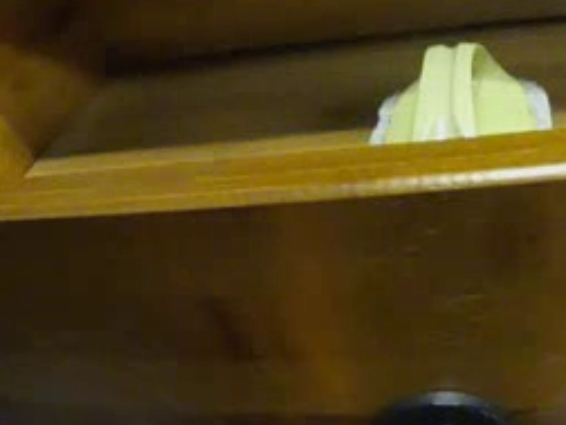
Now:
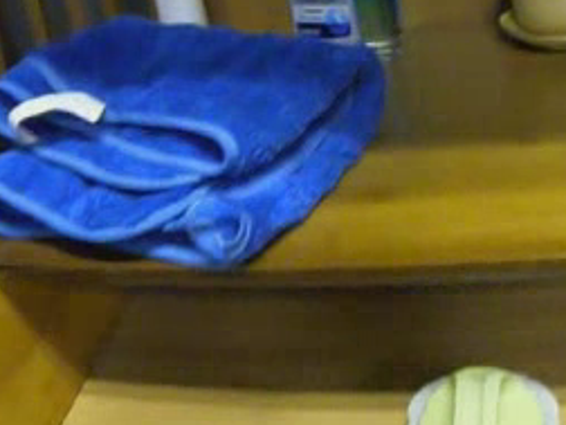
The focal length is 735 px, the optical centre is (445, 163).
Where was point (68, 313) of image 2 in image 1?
[21, 80]
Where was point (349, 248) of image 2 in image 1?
out of view
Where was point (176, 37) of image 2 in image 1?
out of view
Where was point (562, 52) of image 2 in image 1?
out of view
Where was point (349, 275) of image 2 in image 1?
out of view
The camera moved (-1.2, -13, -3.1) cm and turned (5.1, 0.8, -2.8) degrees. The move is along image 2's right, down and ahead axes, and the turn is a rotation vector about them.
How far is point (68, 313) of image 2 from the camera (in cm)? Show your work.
In image 1: (21, 80)
Lens distortion: too large to triangulate
Depth ≈ 37.8 cm
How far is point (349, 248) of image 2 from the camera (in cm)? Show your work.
In image 1: out of view, so can't triangulate
Depth ≈ 30.6 cm
